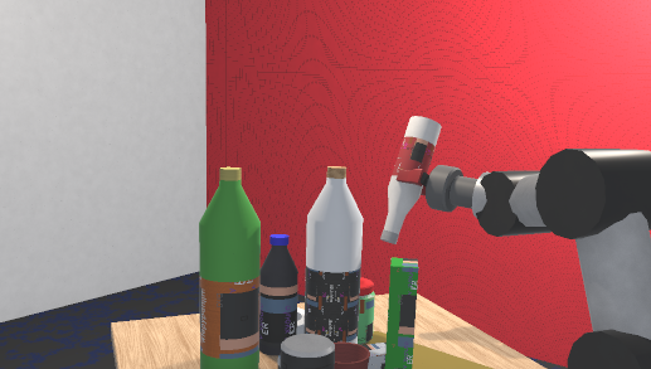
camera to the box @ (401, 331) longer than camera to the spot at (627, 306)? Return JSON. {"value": true}
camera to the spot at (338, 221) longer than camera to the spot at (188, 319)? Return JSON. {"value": false}
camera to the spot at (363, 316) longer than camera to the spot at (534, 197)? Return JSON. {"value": true}
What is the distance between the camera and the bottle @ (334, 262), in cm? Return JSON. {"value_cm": 90.2}
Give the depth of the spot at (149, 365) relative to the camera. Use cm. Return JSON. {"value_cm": 91.5}
